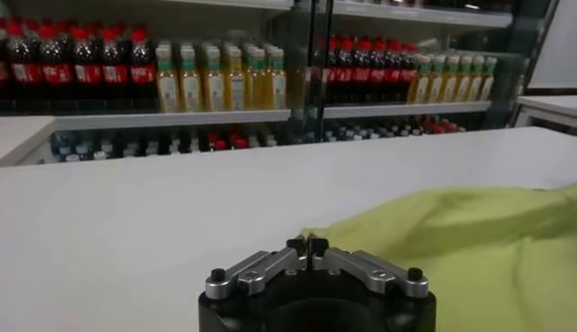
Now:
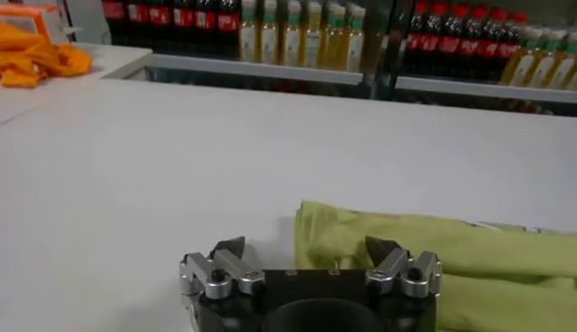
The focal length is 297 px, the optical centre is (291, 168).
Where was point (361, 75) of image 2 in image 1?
[289, 111]
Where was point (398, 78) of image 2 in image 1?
[325, 109]
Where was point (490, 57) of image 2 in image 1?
[396, 82]
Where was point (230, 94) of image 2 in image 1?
[169, 161]
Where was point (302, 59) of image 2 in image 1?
[229, 103]
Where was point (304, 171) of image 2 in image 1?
[282, 245]
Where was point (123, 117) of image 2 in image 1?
[40, 219]
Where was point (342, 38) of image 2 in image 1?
[265, 78]
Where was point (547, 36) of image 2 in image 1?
[434, 61]
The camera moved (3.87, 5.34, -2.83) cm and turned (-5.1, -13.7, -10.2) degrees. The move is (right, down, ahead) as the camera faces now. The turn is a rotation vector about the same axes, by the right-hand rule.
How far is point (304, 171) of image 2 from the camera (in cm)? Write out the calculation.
In image 1: (282, 245)
Lens distortion: small
Without the rotation = (282, 245) rotated by (5.1, 13.7, 10.2) degrees = (342, 222)
Shift in y = 222 − 171 = 51 px
Pixels from centre = 222 − 168 = 54 px
Depth = (focal length × move down − pixels from centre × move ahead) / shift = (297 × 5.34 − 54 × (-2.83)) / 51 = (1585.98 − (-152.82)) / 51 = 1738.8 / 51 = 34.1 cm
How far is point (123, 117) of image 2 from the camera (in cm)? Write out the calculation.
In image 1: (40, 219)
Lens distortion: small
Without the rotation = (40, 219) rotated by (5.1, 13.7, 10.2) degrees = (142, 154)
Shift in y = 154 − 117 = 37 px
Pixels from centre = 154 − 168 = -14 px
Depth = (focal length × move down − pixels from centre × move ahead) / shift = (297 × 5.34 − (-14) × (-2.83)) / 37 = (1585.98 − 39.62) / 37 = 1546.36 / 37 = 41.8 cm
